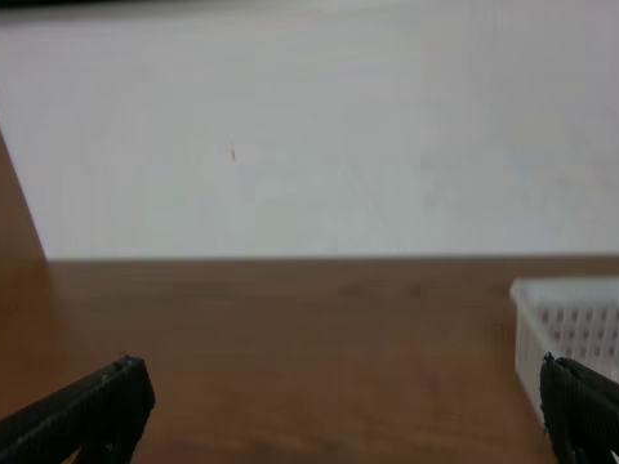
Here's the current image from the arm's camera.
Input: Could you estimate how far the white container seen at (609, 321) is from the fingertips of the gripper? No need to be exact.
Output: 0.40 m
